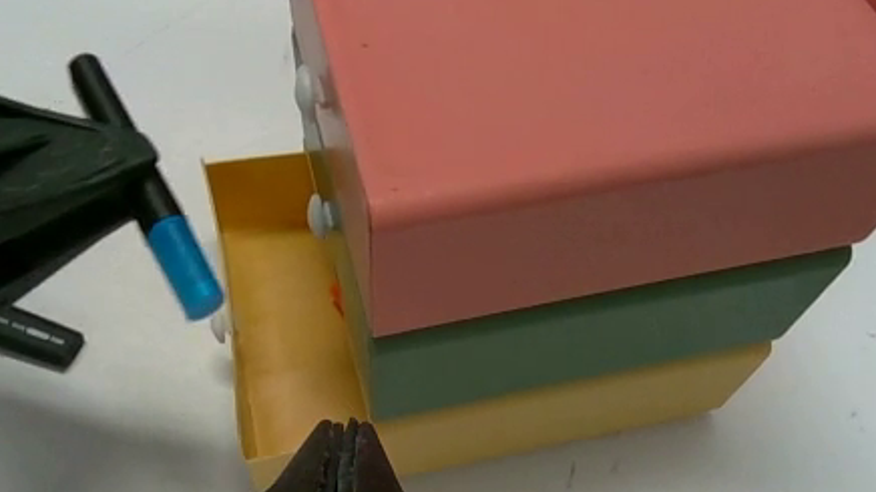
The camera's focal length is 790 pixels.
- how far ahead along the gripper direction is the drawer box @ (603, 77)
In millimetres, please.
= 151
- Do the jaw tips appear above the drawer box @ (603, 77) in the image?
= no
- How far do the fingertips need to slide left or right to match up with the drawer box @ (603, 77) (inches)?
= 3.1 right
